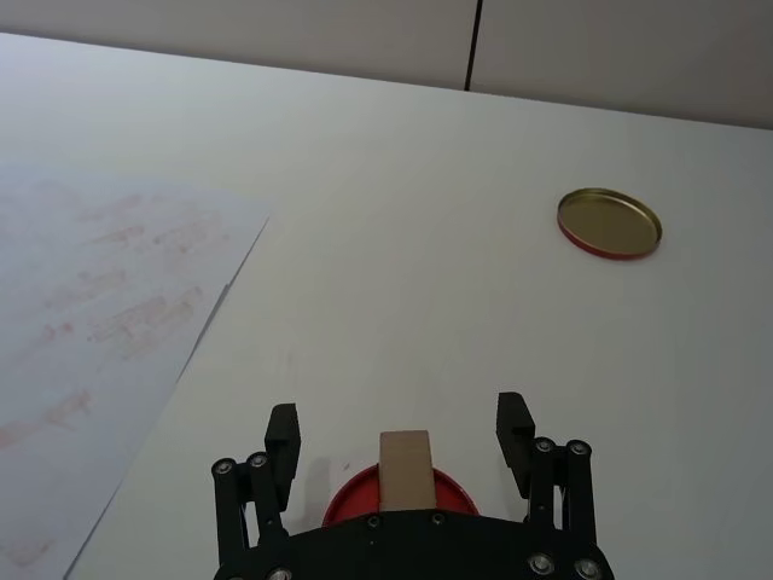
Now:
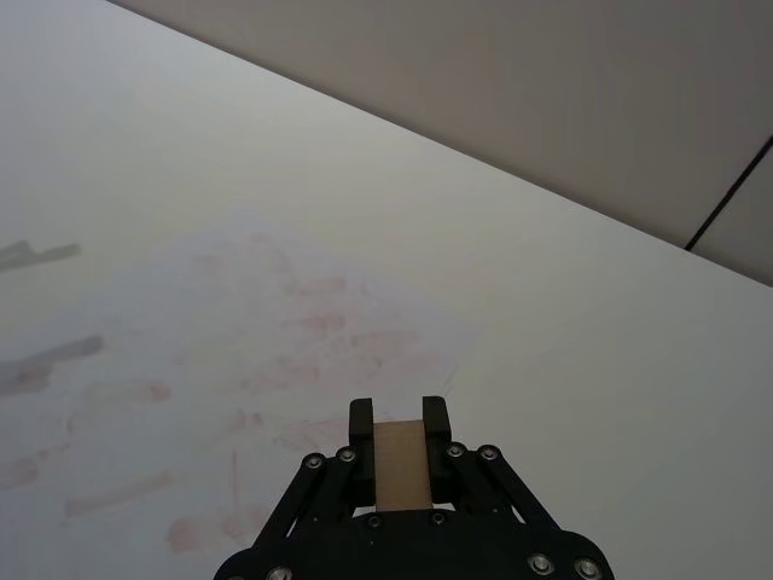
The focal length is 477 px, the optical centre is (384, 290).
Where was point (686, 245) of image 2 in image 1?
[464, 86]
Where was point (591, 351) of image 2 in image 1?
[384, 187]
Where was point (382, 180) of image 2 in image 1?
[165, 105]
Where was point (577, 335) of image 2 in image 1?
[371, 179]
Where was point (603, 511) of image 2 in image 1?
[406, 299]
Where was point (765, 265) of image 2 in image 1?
[525, 83]
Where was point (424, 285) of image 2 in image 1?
[220, 179]
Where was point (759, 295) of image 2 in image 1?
[526, 109]
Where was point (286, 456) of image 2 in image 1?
[100, 346]
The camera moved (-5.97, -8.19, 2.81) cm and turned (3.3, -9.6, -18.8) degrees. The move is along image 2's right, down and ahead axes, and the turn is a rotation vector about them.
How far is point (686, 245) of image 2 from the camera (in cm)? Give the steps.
Same point in image 1: (464, 86)
Lens distortion: small
With the camera's turn undone = (464, 86) rotated by (-3.3, 9.6, 18.8) degrees = (606, 158)
Parallax in y = 158 - 245 = -87 px
Pixels from centre = 158 - 290 = -132 px
Depth = (focal length × move down - pixels from centre × move ahead) / parallax = (477 × (-8.19) - (-132) × 2.81) / (-87) = (-3906.63 - (-370.92)) / (-87) = -3535.71 / (-87) = 40.6 cm
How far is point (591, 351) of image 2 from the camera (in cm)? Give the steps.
Same point in image 1: (384, 187)
Lens distortion: small
With the camera's turn undone = (384, 187) rotated by (-3.3, 9.6, 18.8) degrees = (492, 232)
Parallax in y = 232 - 351 = -119 px
Pixels from centre = 232 - 290 = -58 px
Depth = (focal length × move down - pixels from centre × move ahead) / parallax = (477 × (-8.19) - (-58) × 2.81) / (-119) = (-3906.63 - (-162.98)) / (-119) = -3743.65 / (-119) = 31.5 cm
